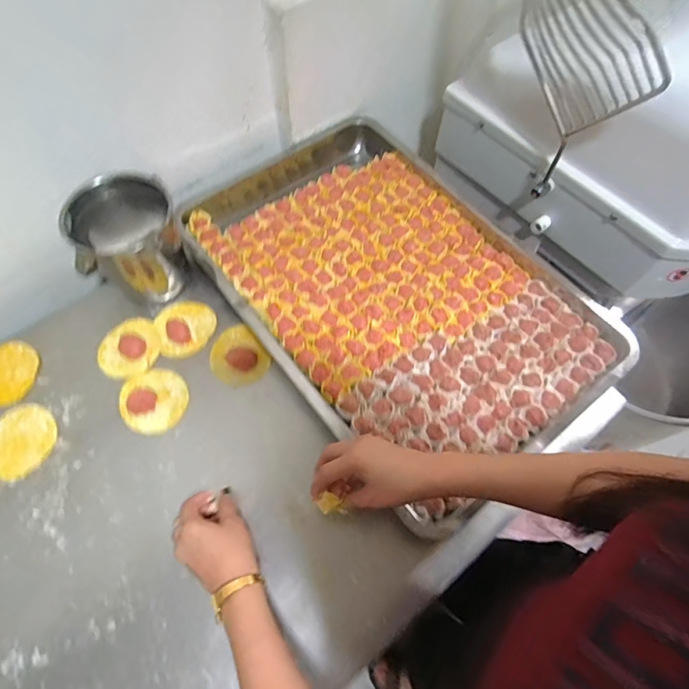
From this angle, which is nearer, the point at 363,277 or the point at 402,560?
the point at 402,560

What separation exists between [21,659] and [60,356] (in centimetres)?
34.1

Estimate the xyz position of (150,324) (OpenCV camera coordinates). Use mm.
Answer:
(-268, -28, 615)

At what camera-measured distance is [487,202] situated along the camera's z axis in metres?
0.820

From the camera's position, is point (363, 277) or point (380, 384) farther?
point (363, 277)

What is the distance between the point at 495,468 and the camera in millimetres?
405

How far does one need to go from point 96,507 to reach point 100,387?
0.487ft

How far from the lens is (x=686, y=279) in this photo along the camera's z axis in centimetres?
65.1

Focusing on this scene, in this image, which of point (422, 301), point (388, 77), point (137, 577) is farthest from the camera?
point (388, 77)

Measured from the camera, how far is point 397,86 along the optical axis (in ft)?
2.707

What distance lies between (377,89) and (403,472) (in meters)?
0.726

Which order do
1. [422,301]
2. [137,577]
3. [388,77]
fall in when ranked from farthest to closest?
[388,77] > [422,301] > [137,577]

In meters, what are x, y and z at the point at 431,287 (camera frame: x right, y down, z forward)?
(0.121, -0.080, 0.621)

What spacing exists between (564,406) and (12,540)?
2.152 feet

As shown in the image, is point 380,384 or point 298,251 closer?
point 380,384

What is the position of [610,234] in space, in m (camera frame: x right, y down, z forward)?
(0.395, -0.162, 0.658)

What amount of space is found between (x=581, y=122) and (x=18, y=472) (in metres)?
0.823

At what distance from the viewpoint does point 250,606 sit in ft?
1.277

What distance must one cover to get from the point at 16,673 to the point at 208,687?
18.9cm

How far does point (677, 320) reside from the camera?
3.019 feet

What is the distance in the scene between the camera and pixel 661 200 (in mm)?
596

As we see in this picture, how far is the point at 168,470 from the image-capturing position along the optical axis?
0.530m

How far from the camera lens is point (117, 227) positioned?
0.580 metres
